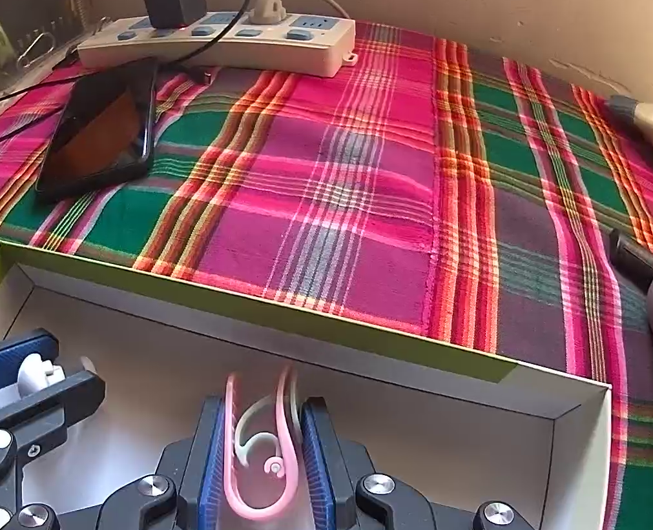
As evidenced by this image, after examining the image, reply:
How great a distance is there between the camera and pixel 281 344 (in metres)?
0.131

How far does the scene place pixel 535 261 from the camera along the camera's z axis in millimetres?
177

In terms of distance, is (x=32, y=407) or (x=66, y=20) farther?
(x=66, y=20)

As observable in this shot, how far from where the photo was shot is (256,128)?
22.3 cm

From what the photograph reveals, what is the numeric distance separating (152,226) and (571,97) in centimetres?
37.1

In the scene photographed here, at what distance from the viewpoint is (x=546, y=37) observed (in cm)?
32.3

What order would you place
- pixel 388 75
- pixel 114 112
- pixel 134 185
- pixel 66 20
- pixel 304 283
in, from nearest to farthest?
pixel 304 283 → pixel 134 185 → pixel 114 112 → pixel 388 75 → pixel 66 20

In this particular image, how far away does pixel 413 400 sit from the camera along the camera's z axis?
0.132 metres

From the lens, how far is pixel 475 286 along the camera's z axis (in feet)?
0.543

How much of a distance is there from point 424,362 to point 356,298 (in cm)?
4.7

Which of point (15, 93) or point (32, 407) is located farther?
point (15, 93)

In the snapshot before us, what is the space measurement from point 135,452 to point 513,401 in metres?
0.134

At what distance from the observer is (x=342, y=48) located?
0.890 feet

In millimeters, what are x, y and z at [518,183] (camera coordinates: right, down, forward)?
(114, -50, 212)

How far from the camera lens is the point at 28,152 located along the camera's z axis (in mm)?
223

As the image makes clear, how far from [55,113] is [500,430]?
1.185 ft

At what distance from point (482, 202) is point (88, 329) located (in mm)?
198

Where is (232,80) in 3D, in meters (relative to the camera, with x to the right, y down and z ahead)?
(-0.063, -0.137, 0.264)

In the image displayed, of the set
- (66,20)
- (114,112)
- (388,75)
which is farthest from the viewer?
(66,20)

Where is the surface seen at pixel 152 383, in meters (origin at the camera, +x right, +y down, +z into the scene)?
(-0.063, 0.043, 0.131)

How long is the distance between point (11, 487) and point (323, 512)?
0.079 meters

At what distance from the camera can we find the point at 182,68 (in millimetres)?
281

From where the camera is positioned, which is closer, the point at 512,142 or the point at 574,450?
the point at 574,450
